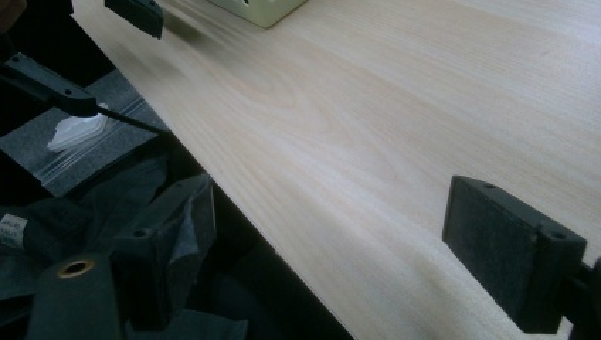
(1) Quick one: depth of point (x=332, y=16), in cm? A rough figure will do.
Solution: 22 cm, roughly.
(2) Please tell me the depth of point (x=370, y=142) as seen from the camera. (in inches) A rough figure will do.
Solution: Maybe 6 in.
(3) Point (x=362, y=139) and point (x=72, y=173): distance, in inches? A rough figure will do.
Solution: Close to 52 in.
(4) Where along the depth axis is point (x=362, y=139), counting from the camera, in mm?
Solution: That's 161 mm.
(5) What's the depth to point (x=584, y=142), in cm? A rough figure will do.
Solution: The depth is 13 cm.
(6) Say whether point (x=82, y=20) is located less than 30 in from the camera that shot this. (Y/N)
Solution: Y
